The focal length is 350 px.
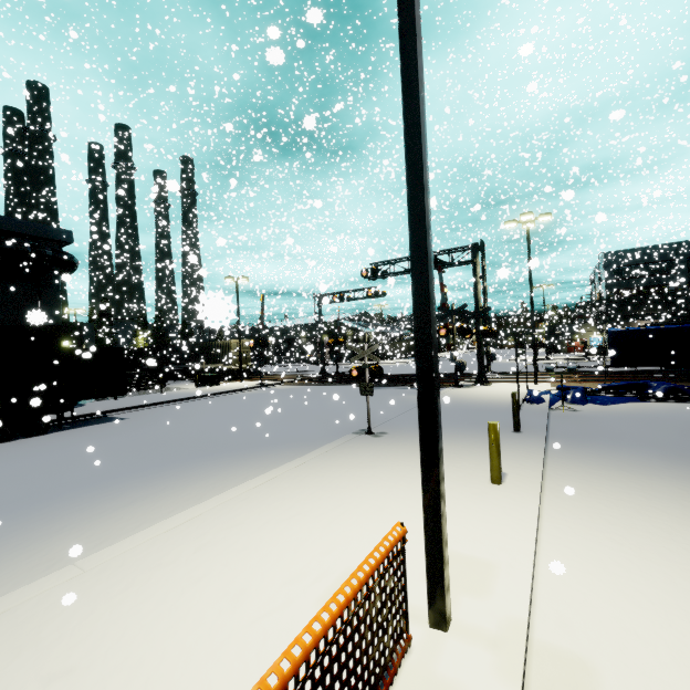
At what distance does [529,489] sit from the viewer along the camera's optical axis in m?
6.45

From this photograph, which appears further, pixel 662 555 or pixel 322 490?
pixel 322 490

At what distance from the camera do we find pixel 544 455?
28.6 feet

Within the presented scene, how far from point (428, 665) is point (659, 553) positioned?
377 cm

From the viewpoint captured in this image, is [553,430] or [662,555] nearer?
[662,555]

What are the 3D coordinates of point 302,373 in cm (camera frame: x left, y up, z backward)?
(506, -342, -4192)

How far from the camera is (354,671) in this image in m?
2.44

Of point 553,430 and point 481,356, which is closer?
point 553,430

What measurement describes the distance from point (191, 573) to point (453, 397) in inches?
598

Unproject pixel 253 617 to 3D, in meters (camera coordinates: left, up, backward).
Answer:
(0.94, -2.82, -3.63)

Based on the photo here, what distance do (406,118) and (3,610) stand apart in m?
6.75

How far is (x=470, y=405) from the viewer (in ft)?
50.2

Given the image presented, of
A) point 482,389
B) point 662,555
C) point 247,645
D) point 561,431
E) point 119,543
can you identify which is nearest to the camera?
point 247,645

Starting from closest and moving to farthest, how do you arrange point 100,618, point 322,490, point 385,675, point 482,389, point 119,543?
1. point 385,675
2. point 100,618
3. point 119,543
4. point 322,490
5. point 482,389

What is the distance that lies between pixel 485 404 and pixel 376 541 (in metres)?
11.9

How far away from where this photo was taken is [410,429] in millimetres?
11454

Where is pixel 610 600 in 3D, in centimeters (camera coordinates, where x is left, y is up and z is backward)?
(-288, -278, -384)

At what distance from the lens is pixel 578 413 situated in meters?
13.4

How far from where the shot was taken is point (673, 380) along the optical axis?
1875 cm

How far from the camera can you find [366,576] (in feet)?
8.54

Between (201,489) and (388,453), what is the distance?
4.47 m

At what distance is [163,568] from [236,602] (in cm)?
133

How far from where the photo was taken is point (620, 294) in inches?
2043
